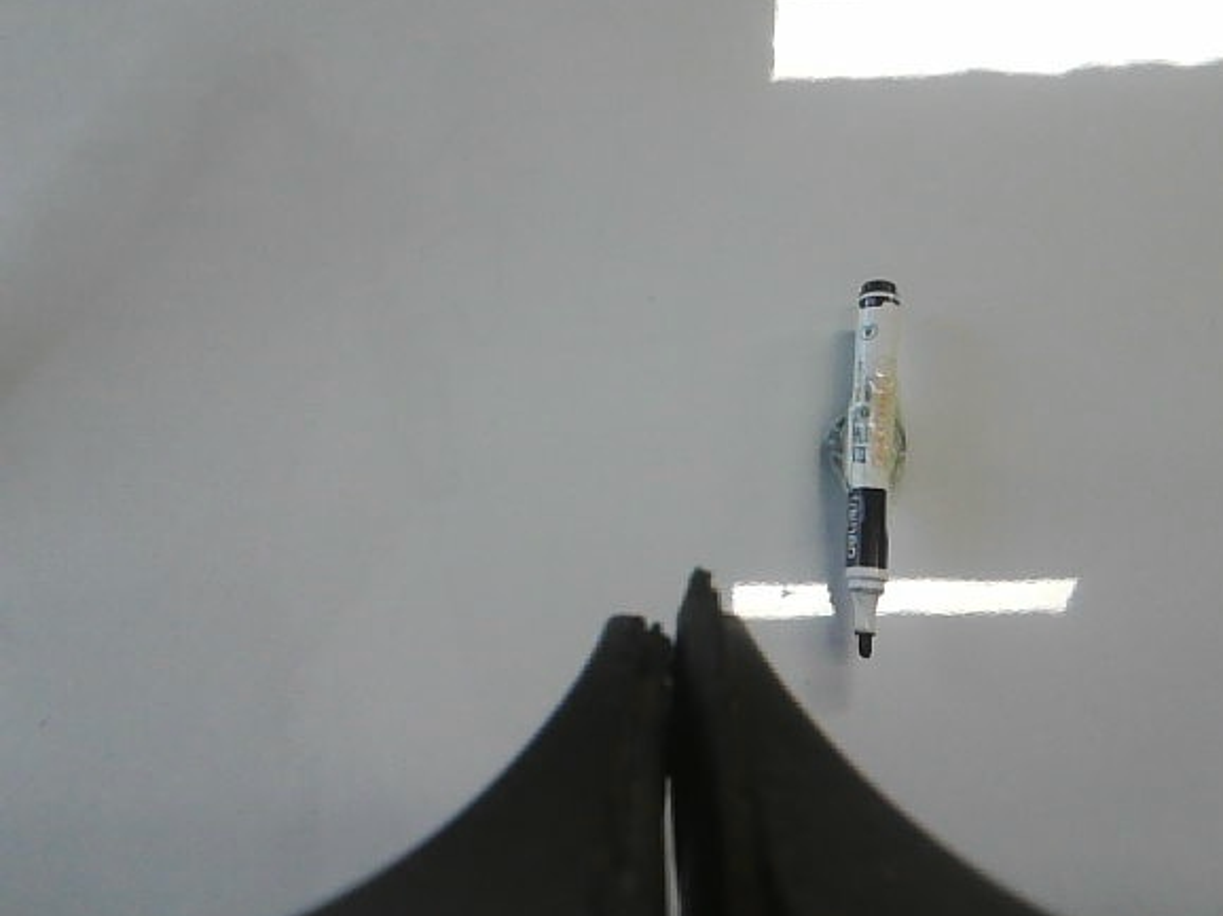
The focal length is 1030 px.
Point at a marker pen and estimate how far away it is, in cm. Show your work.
Location: (872, 455)
Opposite edges: (871, 282), (871, 639)
Span in pixels = 639 - 282 = 357 px
Actual span ≈ 13.0 cm
Depth = focal length · actual span / span in pixels = 1030 · 13.0 / 357 = 37.5 cm
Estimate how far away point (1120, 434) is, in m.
0.394
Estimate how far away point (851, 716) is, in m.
0.370
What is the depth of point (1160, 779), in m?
0.367
